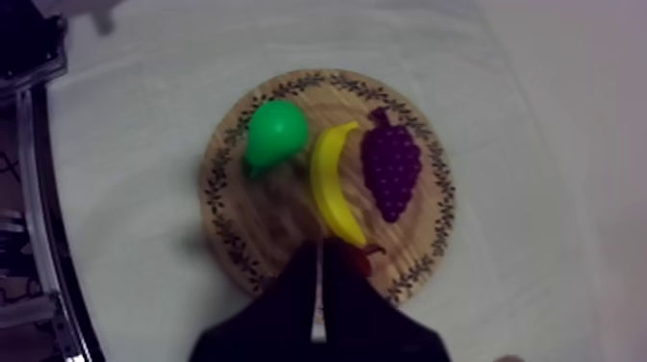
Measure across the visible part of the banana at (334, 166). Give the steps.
Real size ≈ 12.3 cm
Edge pixels: (332, 128), (340, 238)
Apparent size = √((340 − 332)² + (238 − 128)²) = 110 px
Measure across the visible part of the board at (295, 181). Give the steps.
Real size ≈ 30.8 cm
Edge pixels: (198, 175), (455, 193)
Apparent size = √((455 − 198)² + (193 − 175)²) = 258 px
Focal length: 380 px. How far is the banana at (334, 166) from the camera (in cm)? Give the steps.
Distance from the camera = focal length × real size / apparent size = 380 × 12.3 / 110 = 42.5 cm
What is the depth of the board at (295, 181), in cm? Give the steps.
Distance from the camera = focal length × real size / apparent size = 380 × 30.8 / 258 = 45.4 cm
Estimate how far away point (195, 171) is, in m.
0.40
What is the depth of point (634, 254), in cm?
42.4
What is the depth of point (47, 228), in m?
0.35
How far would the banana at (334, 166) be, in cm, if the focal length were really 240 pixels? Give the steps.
Distance from the camera = focal length × real size / apparent size = 240 × 12.3 / 110 = 26.8 cm
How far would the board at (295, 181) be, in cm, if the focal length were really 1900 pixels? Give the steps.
Distance from the camera = focal length × real size / apparent size = 1900 × 30.8 / 258 = 226.8 cm
